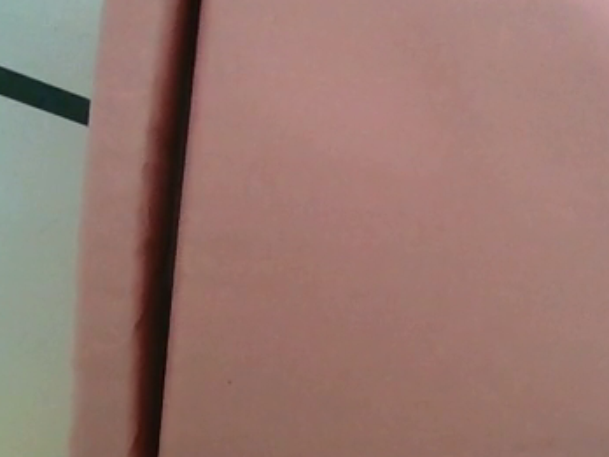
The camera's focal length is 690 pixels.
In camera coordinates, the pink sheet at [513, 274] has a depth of 3.6 in.
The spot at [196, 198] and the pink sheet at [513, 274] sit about 1.7 in from each other.
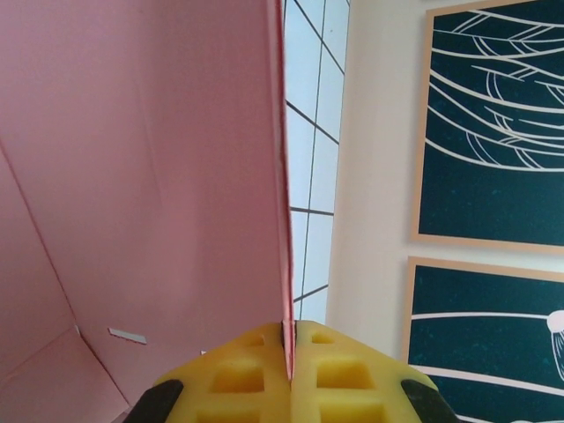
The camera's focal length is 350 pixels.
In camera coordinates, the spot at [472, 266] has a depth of 17.8 in.
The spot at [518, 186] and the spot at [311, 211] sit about 10.5 in from each other.
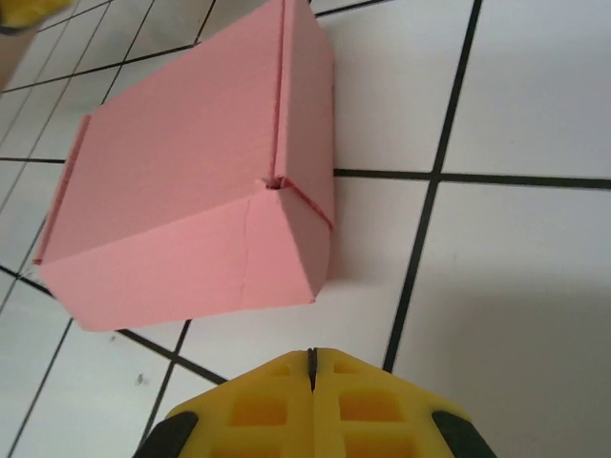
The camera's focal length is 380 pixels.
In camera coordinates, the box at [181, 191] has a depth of 5.6 in.
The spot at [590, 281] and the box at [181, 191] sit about 5.4 in from each other.
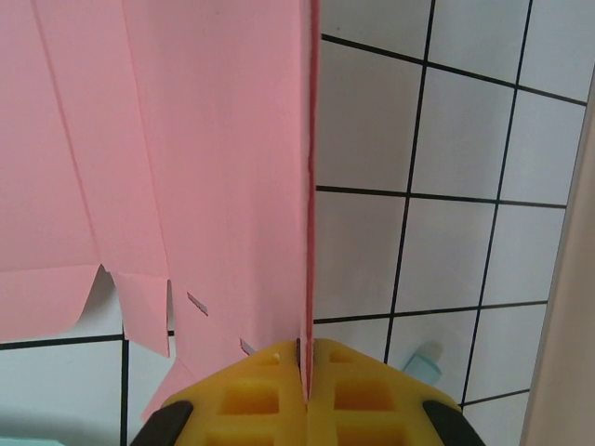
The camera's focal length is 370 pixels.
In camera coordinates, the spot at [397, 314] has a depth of 12.0 in.
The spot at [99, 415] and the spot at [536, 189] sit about 15.8 in from each other.
